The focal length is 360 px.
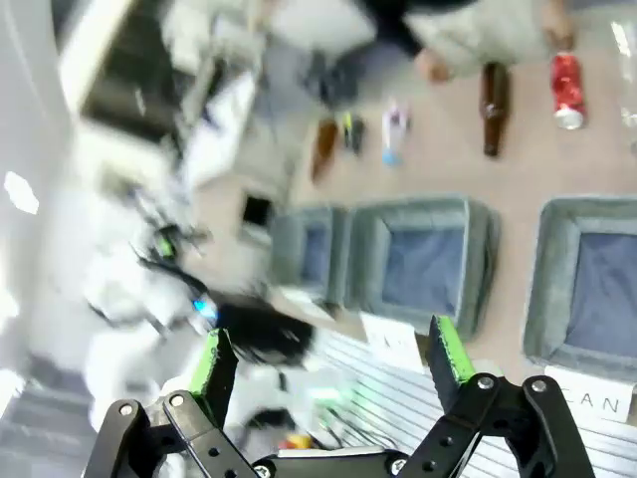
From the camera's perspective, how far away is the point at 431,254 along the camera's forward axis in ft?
2.212

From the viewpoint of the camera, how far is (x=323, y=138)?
3.454 ft

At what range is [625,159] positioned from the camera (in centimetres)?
39.0

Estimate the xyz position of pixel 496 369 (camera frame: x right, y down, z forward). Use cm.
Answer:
(28.2, 19.5, 50.9)

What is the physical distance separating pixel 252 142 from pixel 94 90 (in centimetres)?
320.4

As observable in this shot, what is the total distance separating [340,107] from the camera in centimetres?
286.3

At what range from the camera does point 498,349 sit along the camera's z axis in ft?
1.706

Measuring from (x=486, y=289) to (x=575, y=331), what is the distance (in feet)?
0.559

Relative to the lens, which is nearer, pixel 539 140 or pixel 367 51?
pixel 539 140

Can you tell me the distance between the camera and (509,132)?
581mm

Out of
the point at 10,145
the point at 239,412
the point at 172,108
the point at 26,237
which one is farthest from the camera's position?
the point at 172,108

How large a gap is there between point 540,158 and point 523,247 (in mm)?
154

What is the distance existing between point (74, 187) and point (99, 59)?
1855 mm

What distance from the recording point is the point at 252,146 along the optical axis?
9.636 feet

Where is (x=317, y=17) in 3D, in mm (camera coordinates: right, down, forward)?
(-11, -1767, 2426)

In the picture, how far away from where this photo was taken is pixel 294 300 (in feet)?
2.935

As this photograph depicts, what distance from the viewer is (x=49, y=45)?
2238 millimetres

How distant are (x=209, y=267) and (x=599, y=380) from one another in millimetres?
2070

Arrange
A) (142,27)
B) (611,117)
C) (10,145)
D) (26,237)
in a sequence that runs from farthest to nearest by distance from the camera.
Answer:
(142,27)
(26,237)
(10,145)
(611,117)

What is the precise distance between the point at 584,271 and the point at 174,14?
5458 millimetres

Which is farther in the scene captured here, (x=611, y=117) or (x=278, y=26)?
(x=278, y=26)

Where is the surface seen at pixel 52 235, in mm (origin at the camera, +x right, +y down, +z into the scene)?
(-3763, -163, 4194)
